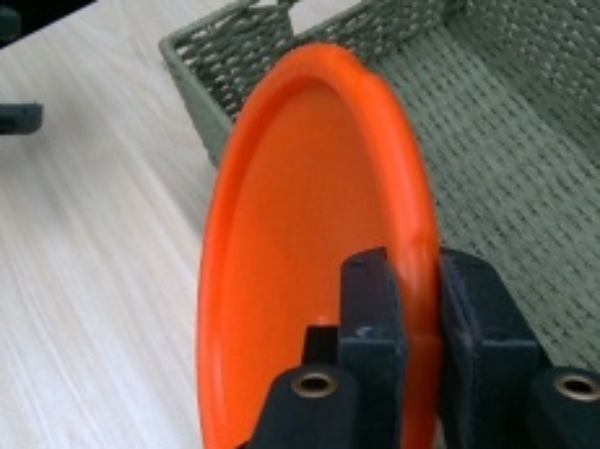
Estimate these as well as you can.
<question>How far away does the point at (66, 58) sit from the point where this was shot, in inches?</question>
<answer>~21.4 in</answer>
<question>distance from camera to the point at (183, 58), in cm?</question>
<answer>~37.2 cm</answer>
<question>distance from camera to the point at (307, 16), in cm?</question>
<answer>~52.2 cm</answer>
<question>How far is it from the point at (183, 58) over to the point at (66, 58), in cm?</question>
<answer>~22.6 cm</answer>
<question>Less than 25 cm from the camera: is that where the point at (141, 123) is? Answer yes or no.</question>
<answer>no</answer>
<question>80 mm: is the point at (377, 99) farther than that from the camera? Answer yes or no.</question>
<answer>yes</answer>
